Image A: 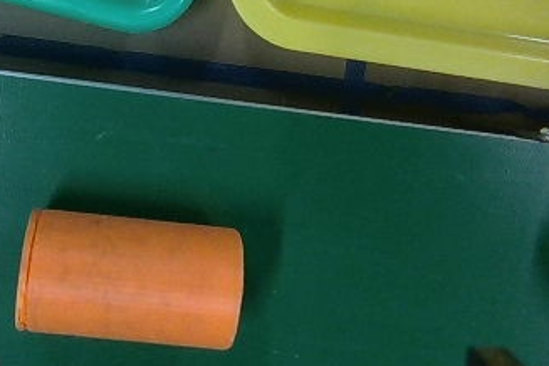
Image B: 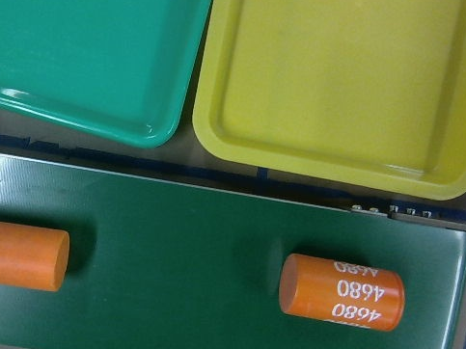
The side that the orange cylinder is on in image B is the right.
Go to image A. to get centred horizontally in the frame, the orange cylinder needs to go right.
